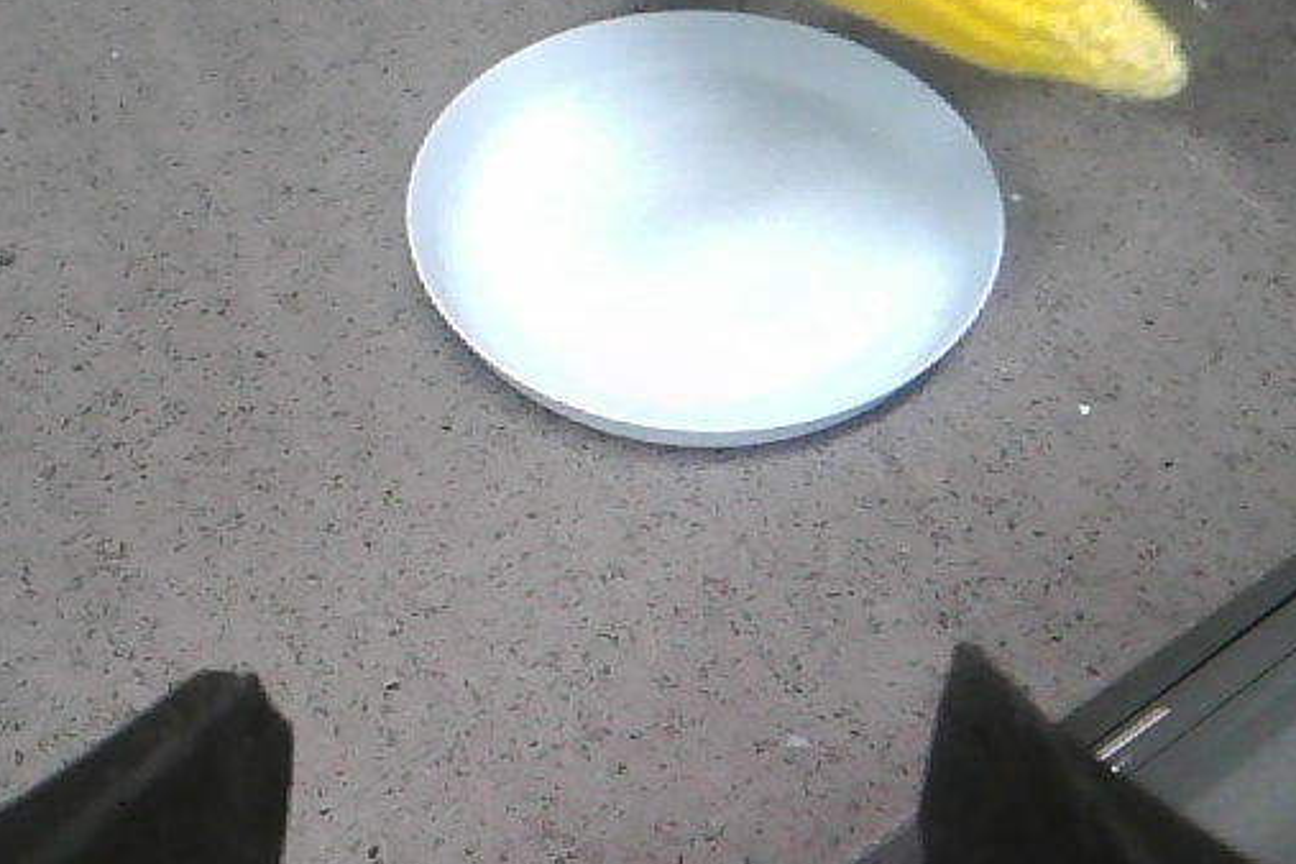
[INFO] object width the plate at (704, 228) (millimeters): 180
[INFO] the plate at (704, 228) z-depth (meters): 0.403
